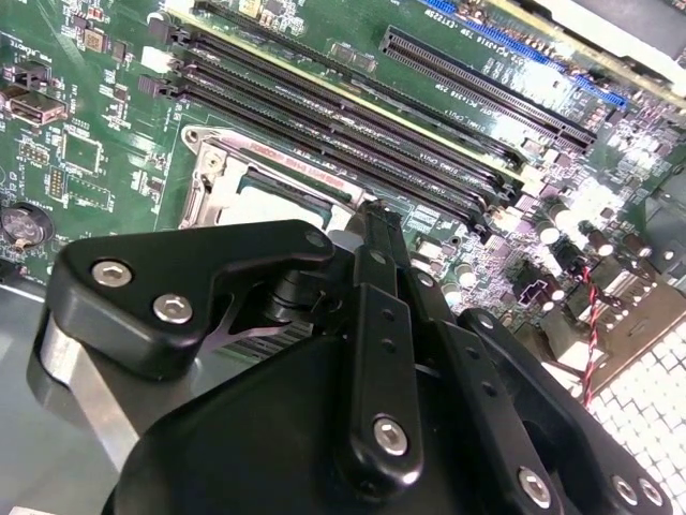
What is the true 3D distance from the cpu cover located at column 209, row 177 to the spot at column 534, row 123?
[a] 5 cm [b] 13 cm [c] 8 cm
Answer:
b
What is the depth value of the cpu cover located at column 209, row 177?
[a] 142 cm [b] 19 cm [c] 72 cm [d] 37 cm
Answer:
b
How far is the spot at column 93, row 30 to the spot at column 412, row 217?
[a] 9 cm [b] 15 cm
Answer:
b
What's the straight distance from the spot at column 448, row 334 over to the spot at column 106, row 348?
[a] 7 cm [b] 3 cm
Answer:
a
